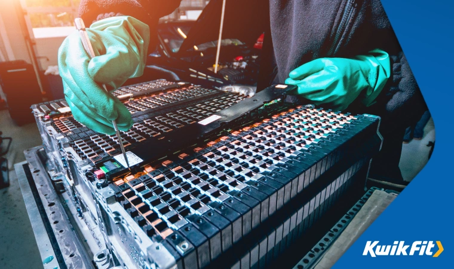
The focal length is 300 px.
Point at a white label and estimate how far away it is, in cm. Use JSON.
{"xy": [130, 159], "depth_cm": 37.4}
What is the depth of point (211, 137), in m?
0.437
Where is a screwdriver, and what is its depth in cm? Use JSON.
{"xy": [92, 55], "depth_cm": 37.5}
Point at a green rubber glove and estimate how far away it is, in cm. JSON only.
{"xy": [101, 70], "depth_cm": 40.2}
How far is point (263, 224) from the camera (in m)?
0.327
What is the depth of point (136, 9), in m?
0.599
